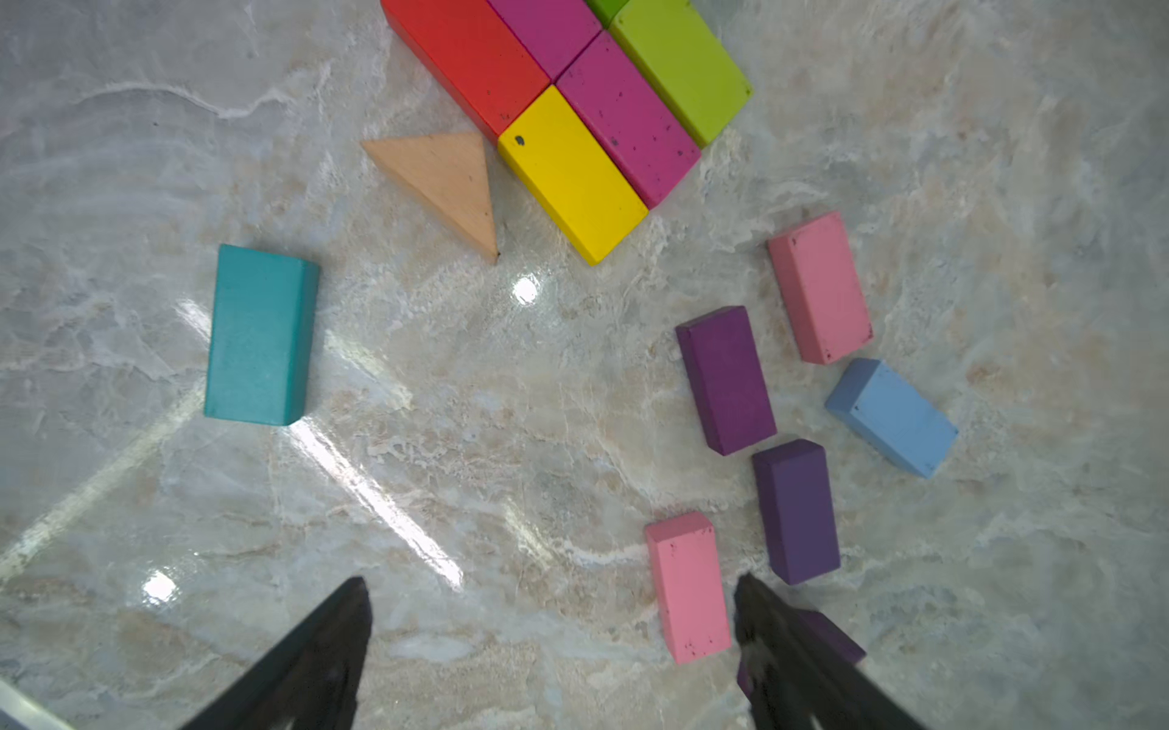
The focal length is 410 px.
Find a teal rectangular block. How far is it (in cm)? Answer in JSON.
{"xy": [265, 285], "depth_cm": 15.1}
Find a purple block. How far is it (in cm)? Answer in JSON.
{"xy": [716, 340], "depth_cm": 18.3}
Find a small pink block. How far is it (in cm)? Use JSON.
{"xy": [813, 264], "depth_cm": 18.7}
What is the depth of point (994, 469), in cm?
23.8
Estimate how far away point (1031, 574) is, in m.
0.25
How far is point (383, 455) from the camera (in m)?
0.18
